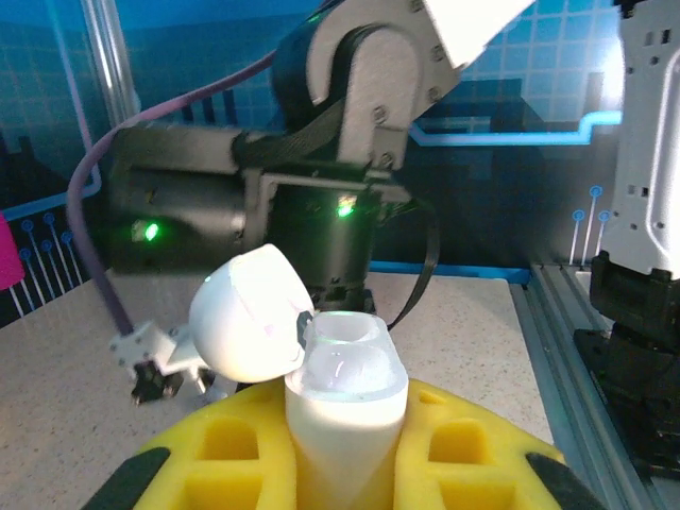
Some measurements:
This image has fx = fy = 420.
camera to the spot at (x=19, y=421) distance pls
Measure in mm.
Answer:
Maybe 407 mm.
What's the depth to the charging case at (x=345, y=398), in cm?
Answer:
Estimated at 6.2 cm.
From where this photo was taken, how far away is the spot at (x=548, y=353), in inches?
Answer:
Looks like 18.8 in.
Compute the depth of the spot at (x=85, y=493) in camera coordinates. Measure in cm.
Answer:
The spot at (x=85, y=493) sits about 32.7 cm away.
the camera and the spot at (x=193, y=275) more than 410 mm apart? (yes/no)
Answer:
No.
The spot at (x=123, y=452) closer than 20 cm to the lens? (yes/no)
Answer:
No.
